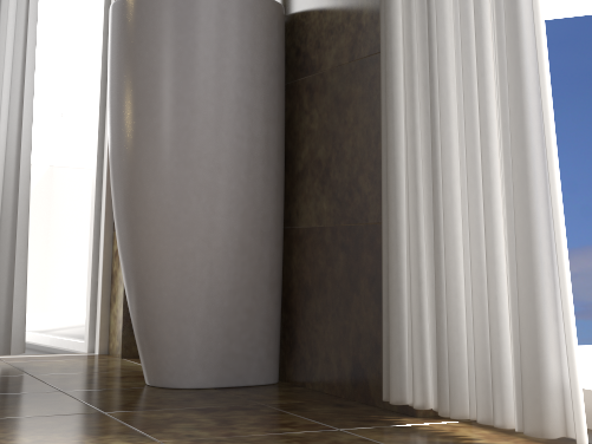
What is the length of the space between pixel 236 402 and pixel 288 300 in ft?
1.27

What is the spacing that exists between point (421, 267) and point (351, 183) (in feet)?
1.28

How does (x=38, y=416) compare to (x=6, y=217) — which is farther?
(x=6, y=217)

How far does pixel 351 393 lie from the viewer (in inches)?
91.6

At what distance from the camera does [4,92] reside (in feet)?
9.80

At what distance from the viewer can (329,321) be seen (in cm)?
242

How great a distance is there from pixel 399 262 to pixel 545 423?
0.46m

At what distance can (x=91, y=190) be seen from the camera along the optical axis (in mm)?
3387

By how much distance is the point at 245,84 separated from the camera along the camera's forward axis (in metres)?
2.41

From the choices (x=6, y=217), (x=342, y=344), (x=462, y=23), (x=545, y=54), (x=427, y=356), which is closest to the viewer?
(x=545, y=54)

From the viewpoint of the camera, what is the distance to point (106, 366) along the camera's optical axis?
292 centimetres

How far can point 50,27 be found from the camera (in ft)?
12.3

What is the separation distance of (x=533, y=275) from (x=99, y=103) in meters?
1.98

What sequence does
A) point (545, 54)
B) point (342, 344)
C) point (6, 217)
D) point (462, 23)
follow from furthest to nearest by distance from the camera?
1. point (6, 217)
2. point (342, 344)
3. point (462, 23)
4. point (545, 54)

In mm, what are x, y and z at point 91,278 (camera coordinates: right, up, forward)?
(-638, -168, 3314)

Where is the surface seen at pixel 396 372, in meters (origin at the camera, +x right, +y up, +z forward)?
(0.18, -0.26, 2.04)

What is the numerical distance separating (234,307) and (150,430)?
23.0 inches

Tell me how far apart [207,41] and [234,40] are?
7 centimetres

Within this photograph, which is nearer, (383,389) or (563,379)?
(563,379)

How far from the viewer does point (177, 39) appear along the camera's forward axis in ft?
7.77

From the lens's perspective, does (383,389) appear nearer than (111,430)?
No

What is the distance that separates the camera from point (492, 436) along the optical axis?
1.90 metres

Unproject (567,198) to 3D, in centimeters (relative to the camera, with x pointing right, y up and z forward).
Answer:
(415, 39, 1629)
